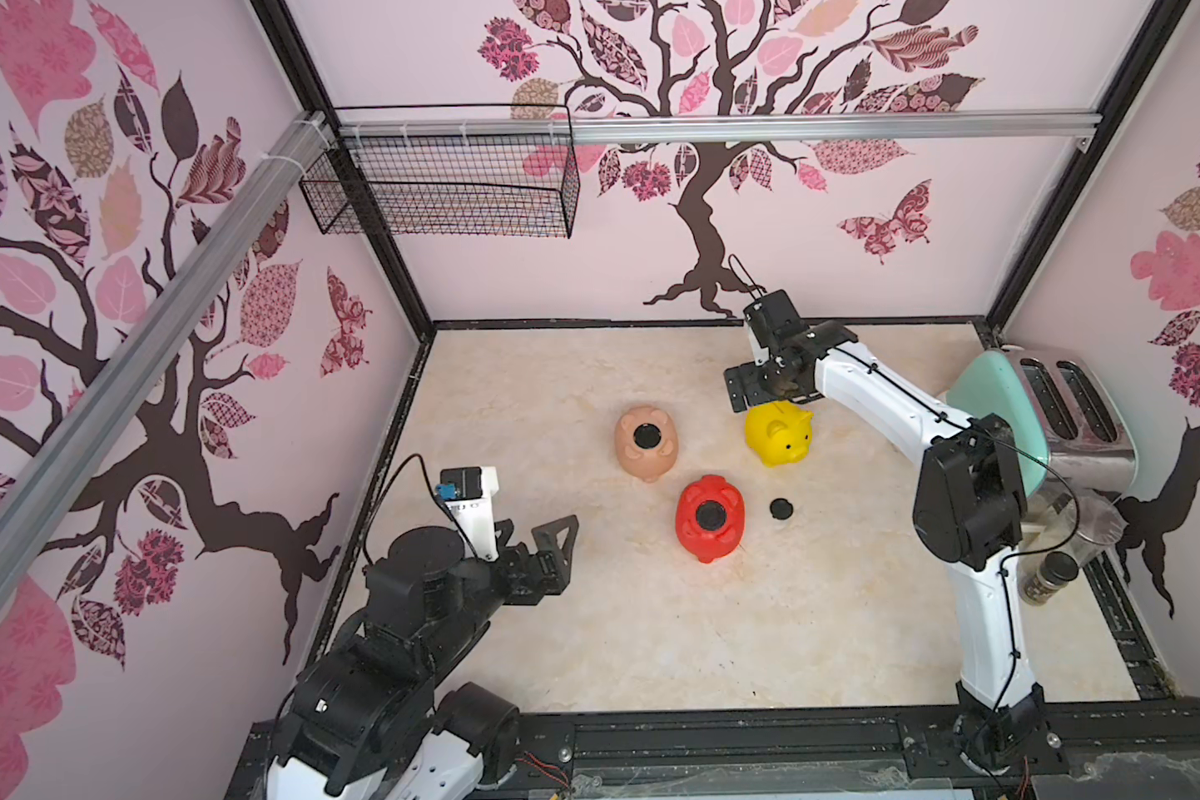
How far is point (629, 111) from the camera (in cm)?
94.7
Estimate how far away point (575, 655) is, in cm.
83.1
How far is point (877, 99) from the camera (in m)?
0.94
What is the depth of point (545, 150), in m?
0.94
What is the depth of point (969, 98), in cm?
94.4
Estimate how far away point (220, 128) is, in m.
0.74
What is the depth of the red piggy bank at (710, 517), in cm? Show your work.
Real size ≈ 10.4 cm
Edge pixels: (674, 517), (746, 517)
Size in pixels = 746 − 674 = 72 px
Focal length ≈ 600 px
Distance from the camera = focal length × real size / size in pixels = 600 × 10.4 / 72 = 86.7 cm
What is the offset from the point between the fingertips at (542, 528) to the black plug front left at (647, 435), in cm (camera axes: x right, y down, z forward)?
9.9, -7.9, 26.8
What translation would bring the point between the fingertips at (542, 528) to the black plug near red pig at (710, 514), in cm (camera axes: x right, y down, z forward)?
19.6, 2.6, 18.3
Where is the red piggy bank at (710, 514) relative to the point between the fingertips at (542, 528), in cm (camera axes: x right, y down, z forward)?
19.6, 2.6, 18.3
